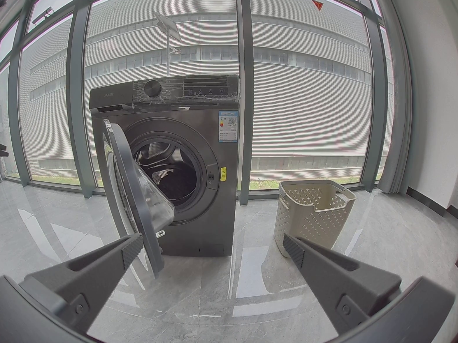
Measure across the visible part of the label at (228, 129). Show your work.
Real span ≈ 10.8 cm
Opposite edges: (228, 110), (228, 142)
Span in pixels = 142 − 110 = 32 px
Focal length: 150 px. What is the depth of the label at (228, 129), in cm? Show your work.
Distance = focal length × real span ÷ span in pixels = 150 × 10.8 ÷ 32 = 50.6 cm
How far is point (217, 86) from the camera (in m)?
0.472
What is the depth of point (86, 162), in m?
1.195
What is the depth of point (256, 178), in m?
1.253
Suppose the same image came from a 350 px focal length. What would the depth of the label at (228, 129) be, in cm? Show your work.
Distance = focal length × real span ÷ span in pixels = 350 × 10.8 ÷ 32 = 118.1 cm
